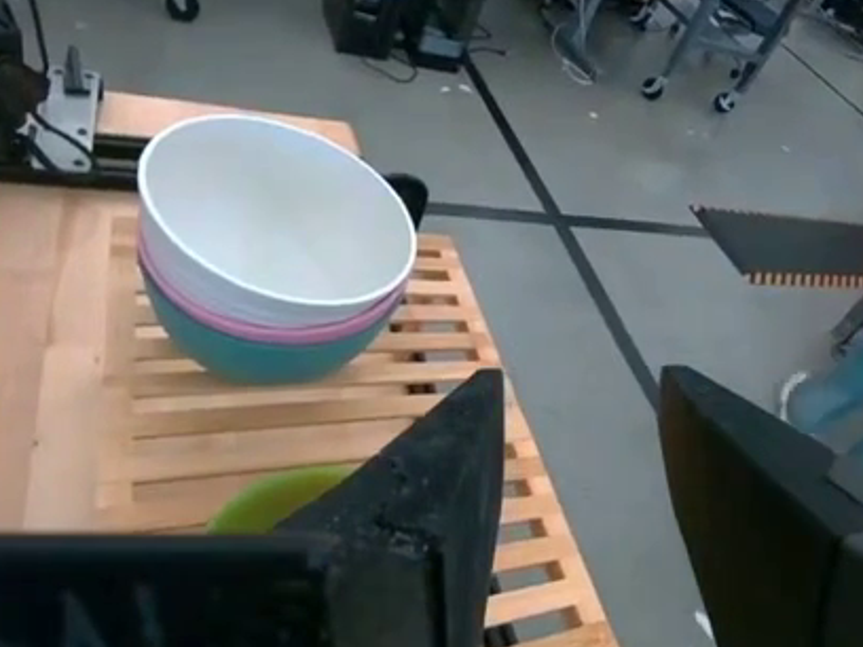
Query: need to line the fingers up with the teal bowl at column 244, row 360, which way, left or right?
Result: left
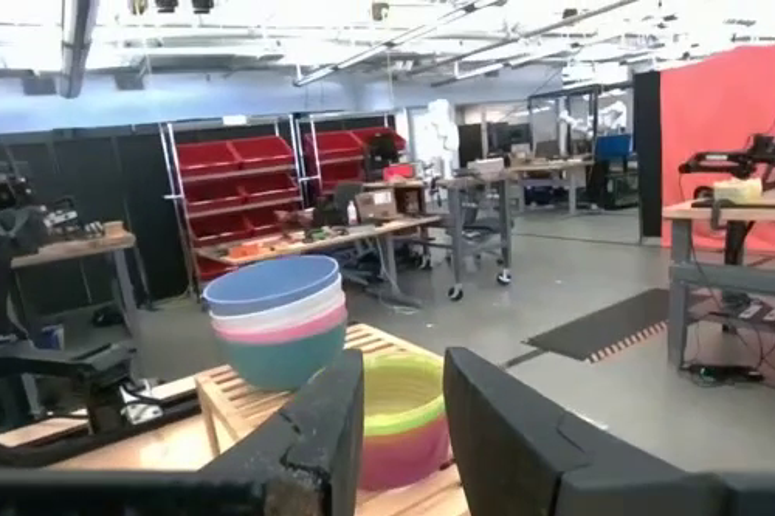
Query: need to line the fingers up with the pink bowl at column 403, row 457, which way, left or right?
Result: right
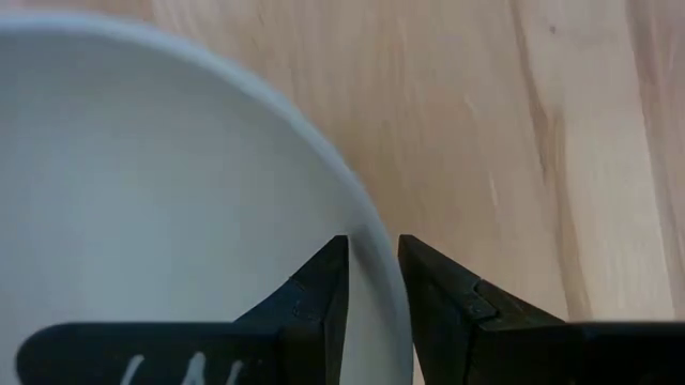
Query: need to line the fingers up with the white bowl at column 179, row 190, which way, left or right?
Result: left
